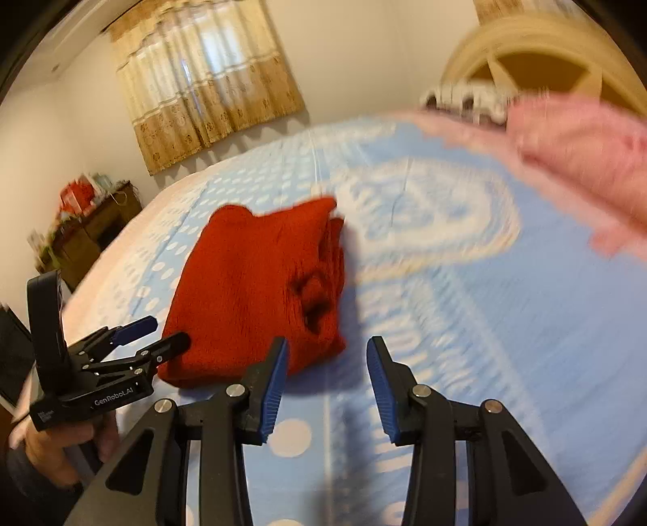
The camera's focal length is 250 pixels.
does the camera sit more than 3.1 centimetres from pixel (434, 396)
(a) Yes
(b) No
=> a
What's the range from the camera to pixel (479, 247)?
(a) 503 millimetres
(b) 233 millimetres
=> b
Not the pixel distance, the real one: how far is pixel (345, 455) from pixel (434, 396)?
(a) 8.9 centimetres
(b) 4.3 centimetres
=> a
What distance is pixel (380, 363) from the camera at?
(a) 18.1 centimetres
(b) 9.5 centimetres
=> b
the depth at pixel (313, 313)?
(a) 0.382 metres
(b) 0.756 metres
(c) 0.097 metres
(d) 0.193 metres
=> d
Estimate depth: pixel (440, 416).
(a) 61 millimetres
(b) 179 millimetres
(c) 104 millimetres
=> a
